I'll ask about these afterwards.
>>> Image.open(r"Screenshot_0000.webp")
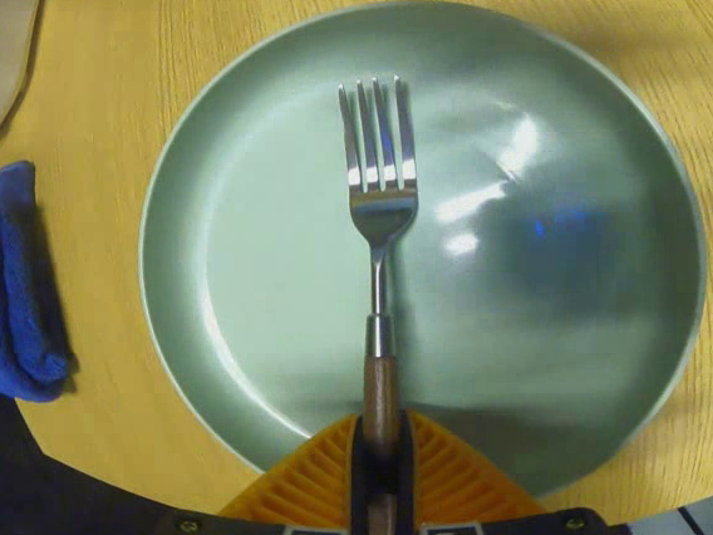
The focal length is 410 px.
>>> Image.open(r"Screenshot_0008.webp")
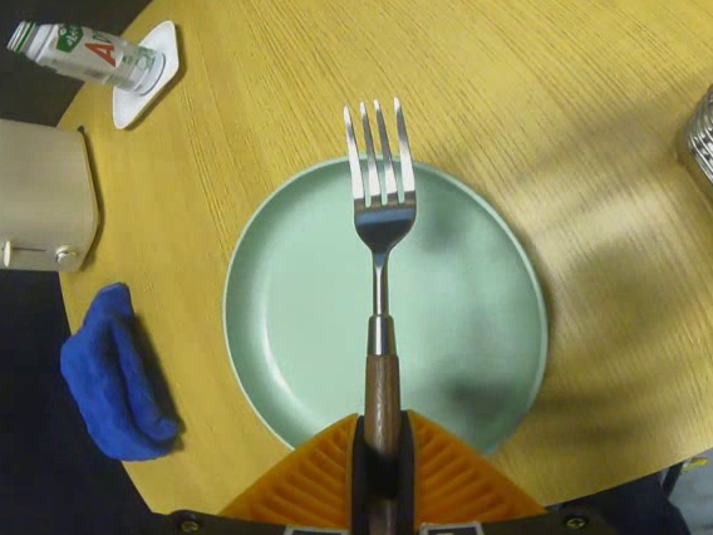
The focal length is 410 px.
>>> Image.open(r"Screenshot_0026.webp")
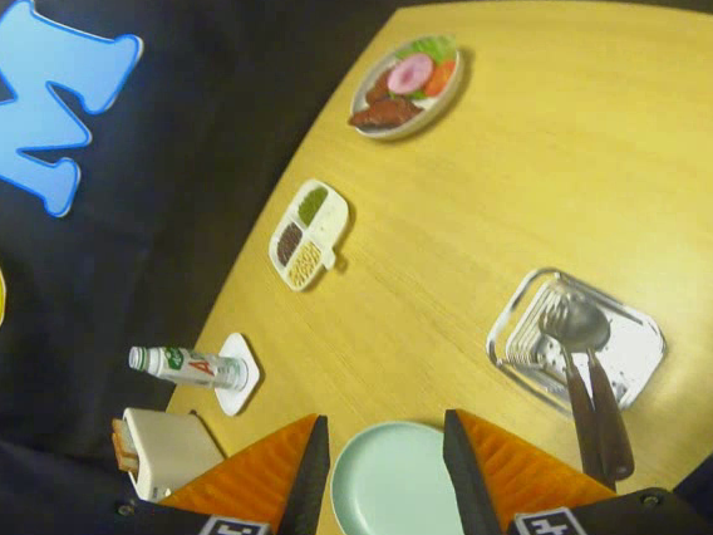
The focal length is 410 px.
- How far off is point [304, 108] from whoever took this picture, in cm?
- About 84.7 cm
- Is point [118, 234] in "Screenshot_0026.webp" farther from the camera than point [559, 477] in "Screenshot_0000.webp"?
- Yes
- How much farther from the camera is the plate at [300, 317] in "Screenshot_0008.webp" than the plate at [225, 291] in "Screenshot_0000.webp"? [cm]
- 9.1 cm
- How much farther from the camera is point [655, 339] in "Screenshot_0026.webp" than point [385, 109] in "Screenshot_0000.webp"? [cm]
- 11.8 cm
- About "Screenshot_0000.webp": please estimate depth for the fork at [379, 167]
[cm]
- About 13.6 cm
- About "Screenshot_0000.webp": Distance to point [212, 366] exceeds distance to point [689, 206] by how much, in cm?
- About 7.8 cm
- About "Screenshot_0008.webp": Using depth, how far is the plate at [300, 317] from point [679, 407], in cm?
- About 23.1 cm
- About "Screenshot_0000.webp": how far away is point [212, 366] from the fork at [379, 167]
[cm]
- About 11.5 cm
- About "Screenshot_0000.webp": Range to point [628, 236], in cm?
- About 10.6 cm
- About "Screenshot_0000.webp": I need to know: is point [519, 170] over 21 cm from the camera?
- No
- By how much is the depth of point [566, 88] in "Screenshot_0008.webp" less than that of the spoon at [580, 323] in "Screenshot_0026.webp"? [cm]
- 10.1 cm
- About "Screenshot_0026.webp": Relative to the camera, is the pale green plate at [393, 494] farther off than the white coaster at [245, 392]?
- No
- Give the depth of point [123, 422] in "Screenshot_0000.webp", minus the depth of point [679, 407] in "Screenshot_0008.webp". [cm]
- 6.3 cm
